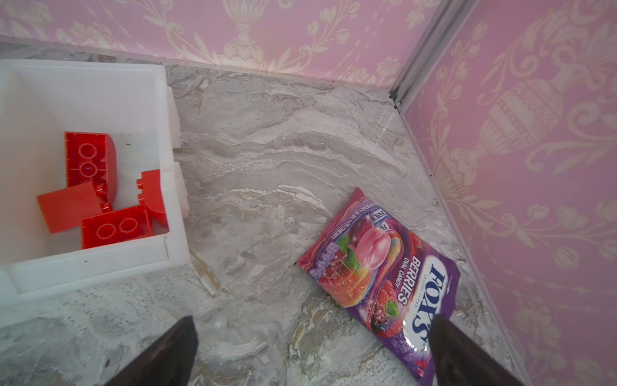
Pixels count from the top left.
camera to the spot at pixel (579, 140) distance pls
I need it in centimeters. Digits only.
25.4
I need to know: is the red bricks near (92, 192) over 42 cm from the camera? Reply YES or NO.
NO.
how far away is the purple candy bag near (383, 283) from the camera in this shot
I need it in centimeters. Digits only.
23.1
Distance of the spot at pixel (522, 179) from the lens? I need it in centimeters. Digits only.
30.6
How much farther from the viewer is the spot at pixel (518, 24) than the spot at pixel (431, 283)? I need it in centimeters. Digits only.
6.0
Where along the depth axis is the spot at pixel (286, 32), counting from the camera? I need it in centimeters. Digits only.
39.0
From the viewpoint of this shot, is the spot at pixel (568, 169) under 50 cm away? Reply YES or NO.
YES.
